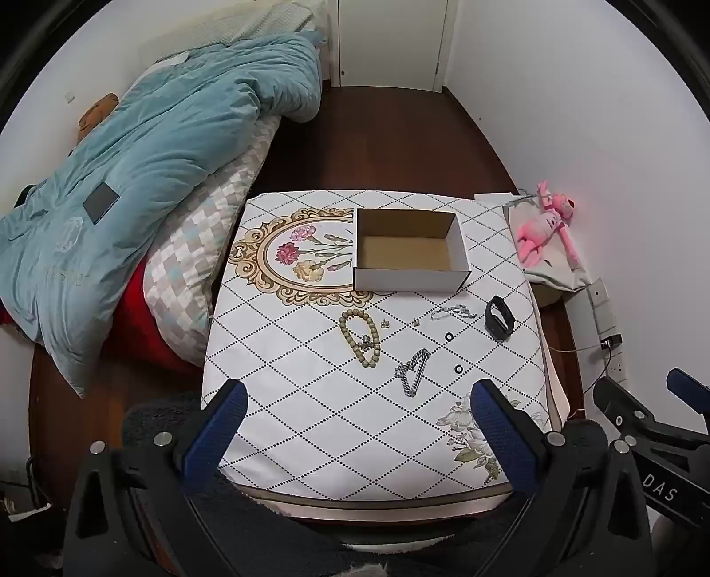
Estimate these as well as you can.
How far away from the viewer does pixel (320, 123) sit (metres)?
~1.420 m
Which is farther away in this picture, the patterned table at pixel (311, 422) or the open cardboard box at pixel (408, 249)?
The open cardboard box
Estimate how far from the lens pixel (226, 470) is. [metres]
~0.315 m
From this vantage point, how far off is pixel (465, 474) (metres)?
~0.320 m
